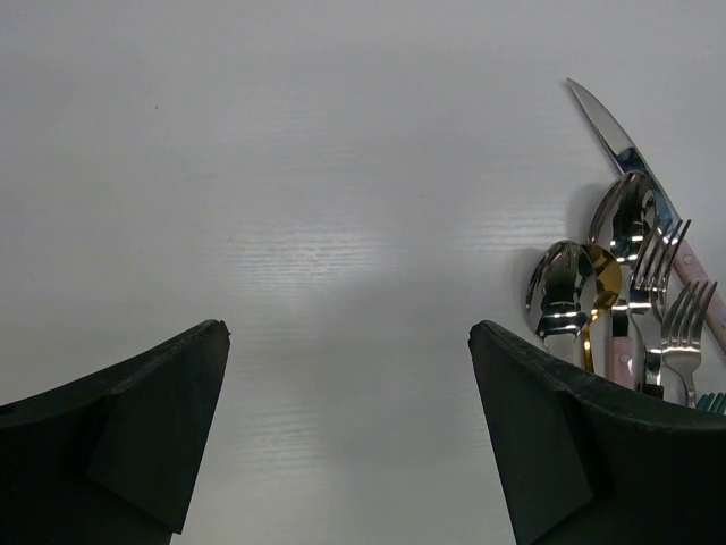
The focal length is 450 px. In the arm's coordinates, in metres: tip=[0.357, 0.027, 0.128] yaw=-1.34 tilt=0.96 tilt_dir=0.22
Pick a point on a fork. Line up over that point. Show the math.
Fork: pixel (684, 318)
Going straight down, the gripper lands at: (352, 320)
Offset right in the picture ≈ 0.201 m
Offset up in the picture ≈ 0.000 m
Picture right, in the arm's axes = (cos(yaw), sin(yaw)) = (cos(-1.34), sin(-1.34)) = (0.229, -0.973)
Picture up, in the arm's axes = (-sin(yaw), cos(yaw)) = (0.973, 0.229)
Move = offset right · picture right + offset up · picture up = 0.201 · (0.229, -0.973) + 0.000 · (0.973, 0.229) = (0.046, -0.196) m
Target = tip + move = (0.357, 0.027) + (0.046, -0.196) = (0.403, -0.169) m
Distance to move = √(0.046² + (-0.196)²) = 0.201 m
Lined up before the move (within 0.02 m)? 0.201 ≥ 0.02, so no
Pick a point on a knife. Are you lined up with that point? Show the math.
Knife: pixel (616, 141)
Going straight down, the gripper lands at: (352, 320)
Offset right in the picture ≈ 0.162 m
Offset up in the picture ≈ 0.109 m
Picture right, in the arm's axes = (cos(yaw), sin(yaw)) = (cos(-1.34), sin(-1.34)) = (0.229, -0.973)
Picture up, in the arm's axes = (-sin(yaw), cos(yaw)) = (0.973, 0.229)
Move = offset right · picture right + offset up · picture up = 0.162 · (0.229, -0.973) + 0.109 · (0.973, 0.229) = (0.143, -0.133) m
Target = tip + move = (0.357, 0.027) + (0.143, -0.133) = (0.500, -0.106) m
Distance to move = √(0.143² + (-0.133)²) = 0.195 m
Lined up (within 0.02 m)? 0.195 ≥ 0.02, so no
